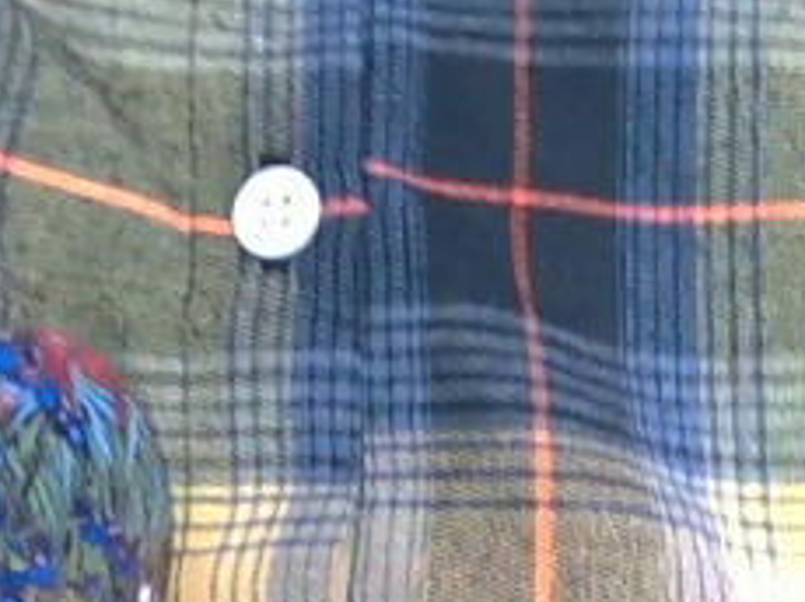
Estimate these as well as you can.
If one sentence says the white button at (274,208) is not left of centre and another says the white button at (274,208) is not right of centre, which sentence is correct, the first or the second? the second
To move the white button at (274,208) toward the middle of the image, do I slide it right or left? right
